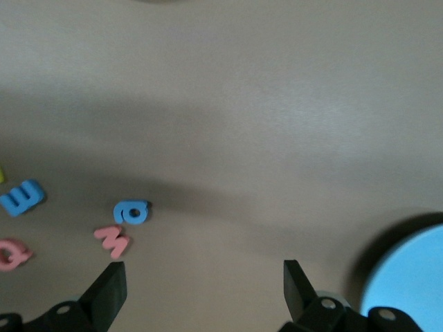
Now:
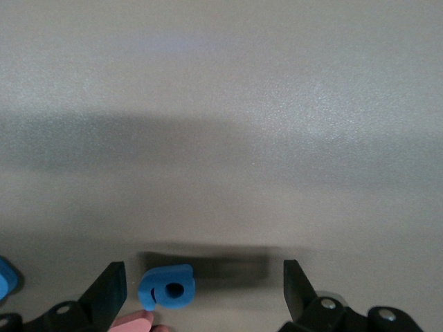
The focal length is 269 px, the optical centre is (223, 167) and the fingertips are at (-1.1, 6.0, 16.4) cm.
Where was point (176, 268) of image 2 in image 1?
[136, 201]
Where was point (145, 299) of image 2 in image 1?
[117, 215]
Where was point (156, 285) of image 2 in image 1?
[124, 208]
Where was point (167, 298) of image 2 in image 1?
[130, 217]
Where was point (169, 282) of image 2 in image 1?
[132, 208]
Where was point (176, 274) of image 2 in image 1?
[136, 204]
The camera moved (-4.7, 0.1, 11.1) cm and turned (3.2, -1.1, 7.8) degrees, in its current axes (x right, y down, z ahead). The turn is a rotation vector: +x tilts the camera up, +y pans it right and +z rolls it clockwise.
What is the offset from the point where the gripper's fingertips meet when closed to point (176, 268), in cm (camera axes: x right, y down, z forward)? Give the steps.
Same point in image 1: (136, 201)
Lens distortion: small
With the camera's turn undone = (136, 201) rotated by (-3.2, 1.1, -7.8) degrees = (147, 227)
Shift in y = 227 − 268 = -41 px
Pixels from centre = 227 − 167 = 60 px
Depth = (focal length × move down − pixels from centre × move ahead) / shift = (269 × 0.1 − 60 × 11.1) / (-41) = (26.9 − 666) / (-41) = -639.1 / (-41) = 15.6 cm
Right of the camera = (x − centre x) × depth / focal length = (176 − 223) × 15.6 / 269 = -2.7 cm
Down from the camera = (y − centre y) × depth / focal length = (268 − 167) × 15.6 / 269 = 5.9 cm
From the fingertips = (right, down, depth) − fingertips = (-2.7, 5.9, 15.6) − (-1.1, 6.0, 16.4) = (-1.6, -0.1, -0.8) cm
Between the fingers? yes
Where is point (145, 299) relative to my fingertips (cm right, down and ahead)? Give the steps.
Same point in image 1: (117, 215)
Lens distortion: small
With the camera's turn undone = (117, 215) rotated by (-3.2, 1.1, -7.8) degrees = (130, 244)
Shift in y = 244 − 299 = -55 px
Pixels from centre = 244 − 167 = 77 px
Depth = (focal length × move down − pixels from centre × move ahead) / shift = (269 × 0.1 − 77 × 11.1) / (-55) = (26.9 − 854.7) / (-55) = -827.8 / (-55) = 15.1 cm
Right of the camera = (x − centre x) × depth / focal length = (145 − 223) × 15.1 / 269 = -4.4 cm
Down from the camera = (y − centre y) × depth / focal length = (299 − 167) × 15.1 / 269 = 7.4 cm
From the fingertips = (right, down, depth) − fingertips = (-4.4, 7.4, 15.1) − (-1.1, 6.0, 16.4) = (-3.3, 1.4, -1.3) cm
Between the fingers? maybe
